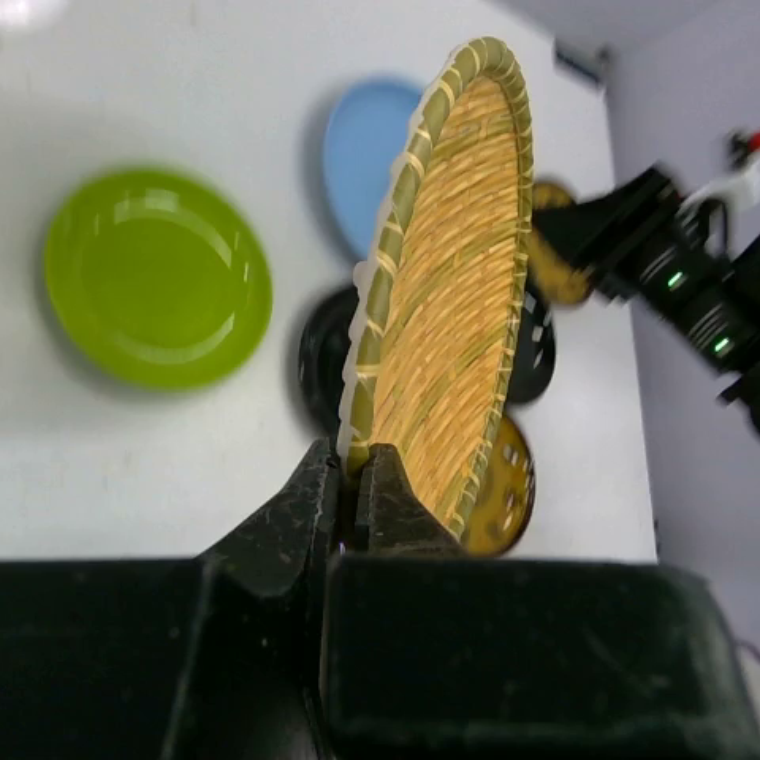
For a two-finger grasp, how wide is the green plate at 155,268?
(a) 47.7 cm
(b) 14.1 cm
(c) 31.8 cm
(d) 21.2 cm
b

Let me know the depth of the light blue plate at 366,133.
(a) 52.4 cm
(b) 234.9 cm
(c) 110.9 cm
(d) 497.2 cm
a

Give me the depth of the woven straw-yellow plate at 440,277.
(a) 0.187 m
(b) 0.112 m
a

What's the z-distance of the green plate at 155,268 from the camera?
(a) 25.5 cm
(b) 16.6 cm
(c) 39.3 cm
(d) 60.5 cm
c

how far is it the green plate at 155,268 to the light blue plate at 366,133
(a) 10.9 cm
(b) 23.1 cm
b

